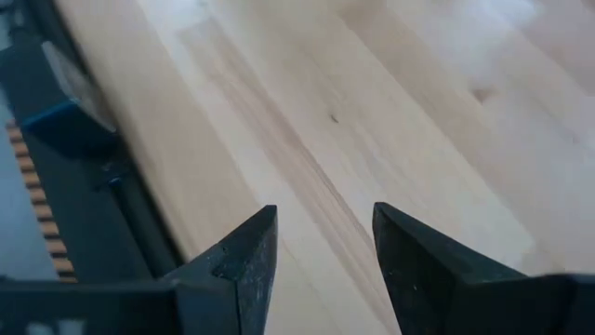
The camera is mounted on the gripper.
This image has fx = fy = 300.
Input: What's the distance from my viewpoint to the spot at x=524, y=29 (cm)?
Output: Close to 27.6 centimeters.
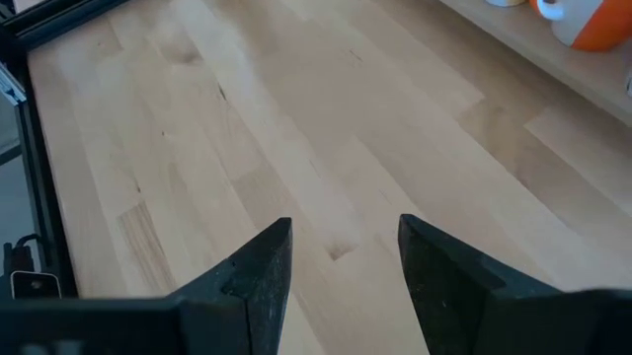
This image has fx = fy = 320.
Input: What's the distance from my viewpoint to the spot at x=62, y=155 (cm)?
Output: Close to 40.4 centimeters.
